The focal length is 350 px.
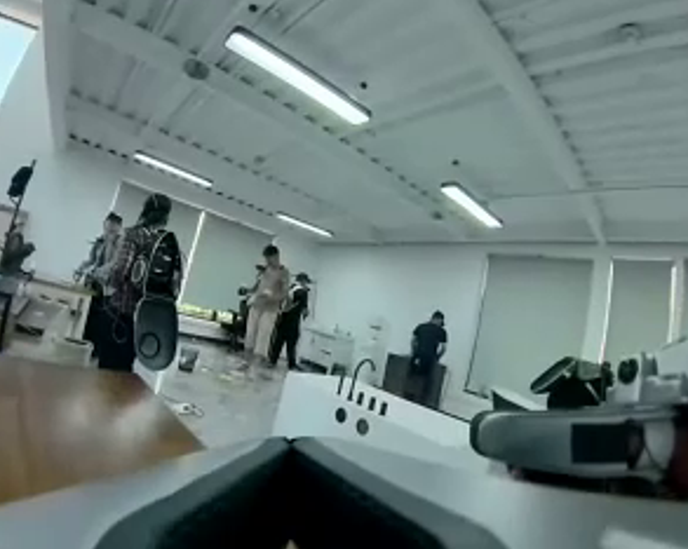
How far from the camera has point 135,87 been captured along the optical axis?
3032 mm

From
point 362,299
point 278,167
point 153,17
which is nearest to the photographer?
point 153,17

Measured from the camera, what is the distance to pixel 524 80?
2.098m

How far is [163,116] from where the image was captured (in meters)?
3.491

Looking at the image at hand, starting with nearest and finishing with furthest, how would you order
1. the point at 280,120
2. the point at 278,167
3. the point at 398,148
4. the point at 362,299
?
the point at 280,120
the point at 398,148
the point at 278,167
the point at 362,299

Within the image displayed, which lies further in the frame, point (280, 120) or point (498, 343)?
point (498, 343)

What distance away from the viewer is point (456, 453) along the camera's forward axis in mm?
1812

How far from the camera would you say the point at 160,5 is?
192.9cm

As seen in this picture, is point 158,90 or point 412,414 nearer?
point 412,414

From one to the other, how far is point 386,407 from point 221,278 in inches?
134.88

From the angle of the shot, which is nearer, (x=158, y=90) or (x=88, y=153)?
(x=158, y=90)

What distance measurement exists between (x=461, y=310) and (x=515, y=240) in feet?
3.928

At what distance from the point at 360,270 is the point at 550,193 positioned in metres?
2.849

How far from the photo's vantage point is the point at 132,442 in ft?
1.965

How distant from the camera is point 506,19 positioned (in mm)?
1772

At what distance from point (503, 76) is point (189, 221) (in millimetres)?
4502

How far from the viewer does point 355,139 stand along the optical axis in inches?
136.79

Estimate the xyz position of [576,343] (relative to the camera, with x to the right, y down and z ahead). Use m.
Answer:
(2.875, 0.858, 4.110)

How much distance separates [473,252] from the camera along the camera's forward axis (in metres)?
4.906

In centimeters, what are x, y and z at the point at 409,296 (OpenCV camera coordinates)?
(94.3, 32.1, 513.1)

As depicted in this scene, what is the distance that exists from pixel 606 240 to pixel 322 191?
148.97 inches

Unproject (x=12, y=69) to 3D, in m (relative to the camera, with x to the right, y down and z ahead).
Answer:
(-5.413, -3.487, 3.779)

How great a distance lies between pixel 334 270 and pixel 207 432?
360.2cm
